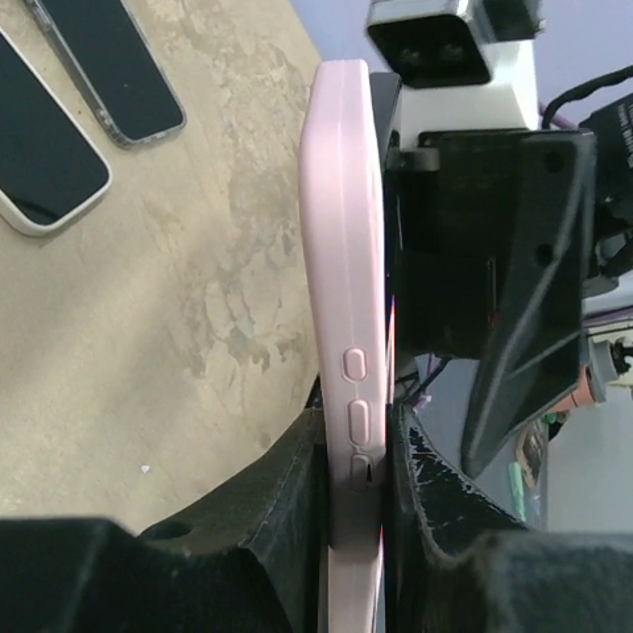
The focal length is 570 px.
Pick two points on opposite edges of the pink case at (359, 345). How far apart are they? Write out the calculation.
Actual size ~ 1.2 cm
Edge pixels: (318, 347), (386, 344)
Size in pixels = sqrt((386 - 318)**2 + (347 - 344)**2) = 68 px
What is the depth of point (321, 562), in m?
0.103
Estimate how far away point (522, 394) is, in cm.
21.1
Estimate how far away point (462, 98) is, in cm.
22.8
